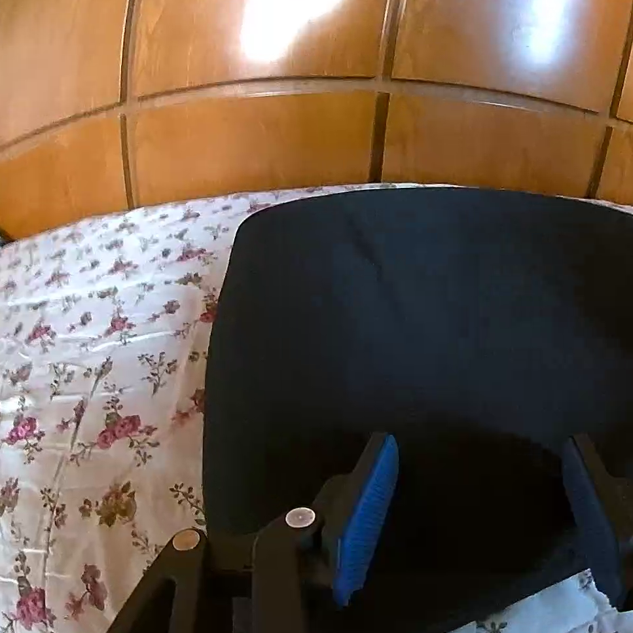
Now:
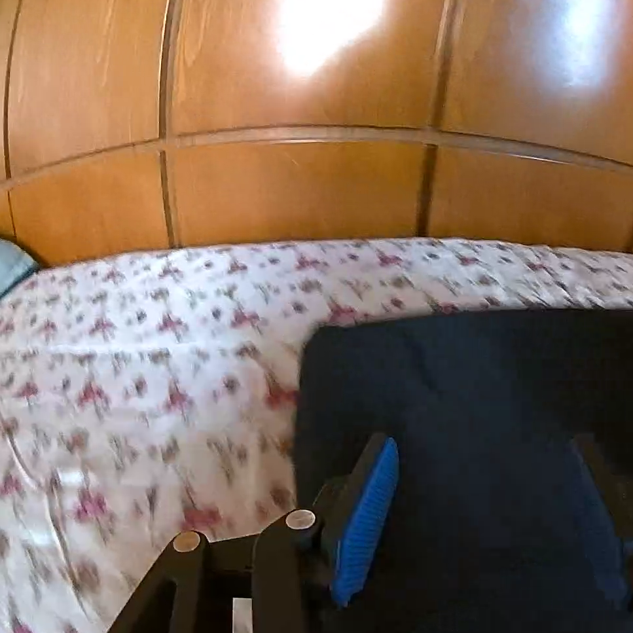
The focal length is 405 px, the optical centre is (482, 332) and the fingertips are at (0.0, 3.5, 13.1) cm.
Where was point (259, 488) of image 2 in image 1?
[182, 394]
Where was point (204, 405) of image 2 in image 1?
[142, 326]
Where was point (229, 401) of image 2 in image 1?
[167, 321]
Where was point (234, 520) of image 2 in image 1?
[154, 426]
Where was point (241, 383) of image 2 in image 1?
[181, 305]
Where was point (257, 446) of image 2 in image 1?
[187, 357]
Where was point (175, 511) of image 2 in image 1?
[98, 421]
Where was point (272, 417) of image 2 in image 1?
[205, 330]
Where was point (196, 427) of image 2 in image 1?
[131, 347]
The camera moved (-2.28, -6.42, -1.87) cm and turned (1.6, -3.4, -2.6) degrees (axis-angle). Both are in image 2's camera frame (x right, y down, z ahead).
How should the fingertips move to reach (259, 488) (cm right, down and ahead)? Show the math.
Same point in image 1: (182, 394)
Lens distortion: too large to triangulate
Depth by eye ≈ 21.1 cm
Right of the camera ≈ -13.9 cm
Down from the camera ≈ 9.7 cm
From the fingertips = (right, down, depth) - fingertips = (-13.9, 9.7, 21.1) - (0.0, 3.5, 13.1) = (-13.9, 6.2, 8.0) cm
Would closing now pinch that exact spot? no
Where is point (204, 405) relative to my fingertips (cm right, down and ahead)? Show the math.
Same point in image 1: (142, 326)
Lens distortion: too large to triangulate
Depth by eye ≈ 25.3 cm
Right of the camera ≈ -21.3 cm
Down from the camera ≈ 5.6 cm
From the fingertips = (right, down, depth) - fingertips = (-21.3, 5.6, 25.3) - (0.0, 3.5, 13.1) = (-21.3, 2.1, 12.2) cm
Would closing now pinch that exact spot? no
